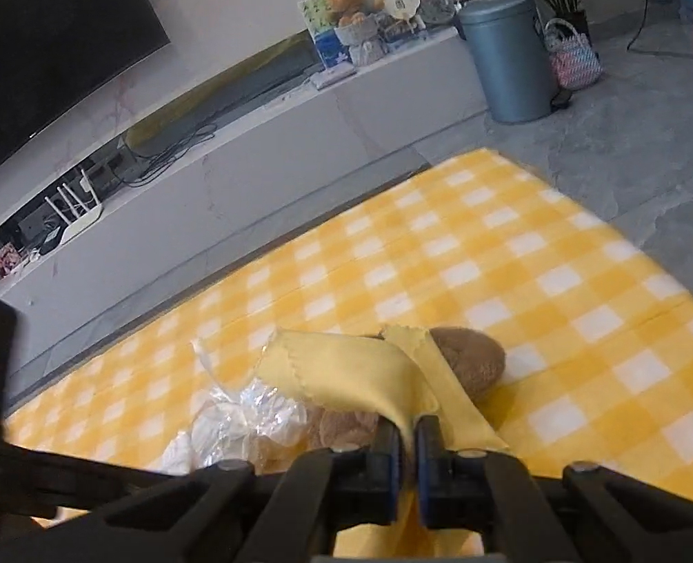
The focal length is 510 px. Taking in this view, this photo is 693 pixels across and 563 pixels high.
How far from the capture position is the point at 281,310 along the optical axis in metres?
0.466

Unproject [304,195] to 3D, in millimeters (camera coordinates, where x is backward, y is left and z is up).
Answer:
(-1714, 143, 287)

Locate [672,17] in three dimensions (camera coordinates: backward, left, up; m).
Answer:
(-1.768, -1.423, 1.231)

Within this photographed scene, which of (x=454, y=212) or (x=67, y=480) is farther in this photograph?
(x=454, y=212)

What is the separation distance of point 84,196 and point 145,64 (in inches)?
20.72

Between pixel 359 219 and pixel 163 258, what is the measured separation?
1.365 meters

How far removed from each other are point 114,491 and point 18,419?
1.783ft

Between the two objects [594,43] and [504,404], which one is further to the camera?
[594,43]

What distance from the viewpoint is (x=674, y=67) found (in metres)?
1.399

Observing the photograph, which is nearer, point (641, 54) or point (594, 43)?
point (641, 54)

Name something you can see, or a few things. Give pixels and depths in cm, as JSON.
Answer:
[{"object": "yellow cloth", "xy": [348, 374], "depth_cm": 12.1}, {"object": "bin", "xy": [503, 57], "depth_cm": 138.7}]

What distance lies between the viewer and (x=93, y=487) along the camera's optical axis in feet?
0.523

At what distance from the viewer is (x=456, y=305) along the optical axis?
0.368 metres

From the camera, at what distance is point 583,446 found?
0.240m

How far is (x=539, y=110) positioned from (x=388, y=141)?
504 millimetres

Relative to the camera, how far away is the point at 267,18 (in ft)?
5.324

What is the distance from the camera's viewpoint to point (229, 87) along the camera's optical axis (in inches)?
68.26

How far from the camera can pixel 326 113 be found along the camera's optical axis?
1.593 m
